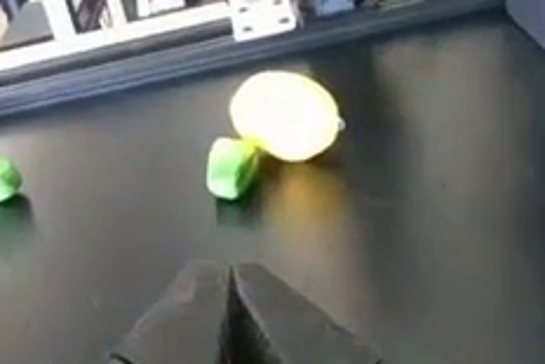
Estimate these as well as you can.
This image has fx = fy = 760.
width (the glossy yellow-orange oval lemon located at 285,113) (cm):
6.1
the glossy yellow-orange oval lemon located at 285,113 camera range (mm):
438
